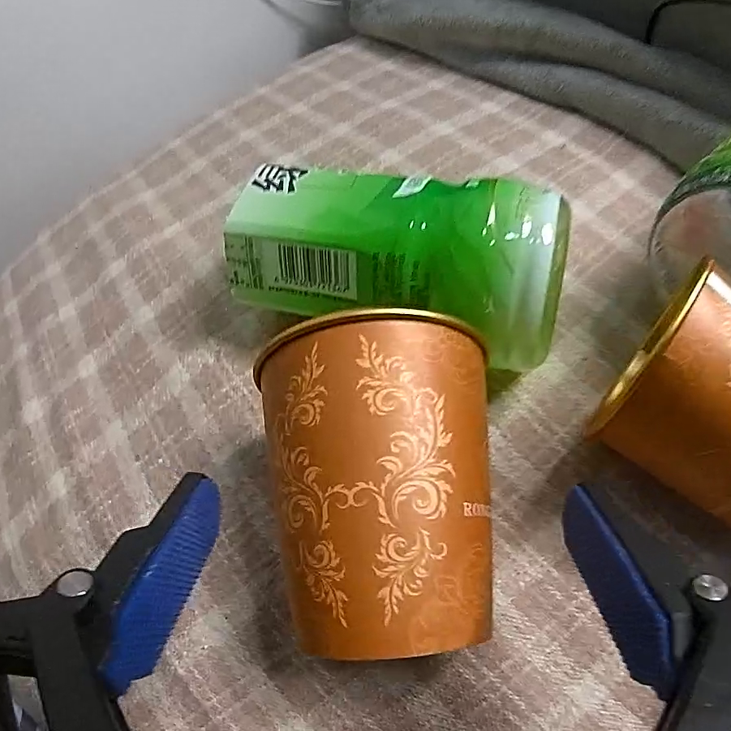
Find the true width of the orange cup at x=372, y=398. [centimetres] About 5.6 cm.
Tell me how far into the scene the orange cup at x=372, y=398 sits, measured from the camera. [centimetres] Roughly 12.0 cm.
